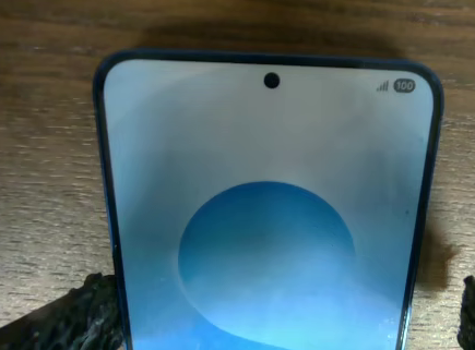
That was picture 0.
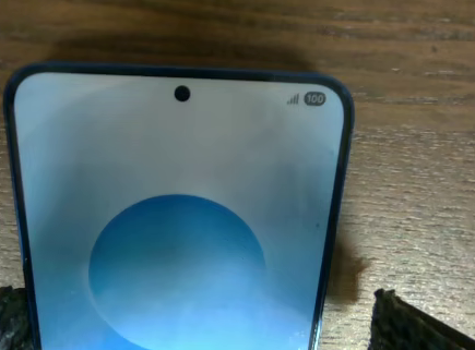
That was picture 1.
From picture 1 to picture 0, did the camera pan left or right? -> left
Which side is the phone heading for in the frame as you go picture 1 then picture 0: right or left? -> right
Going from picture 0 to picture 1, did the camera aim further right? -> yes
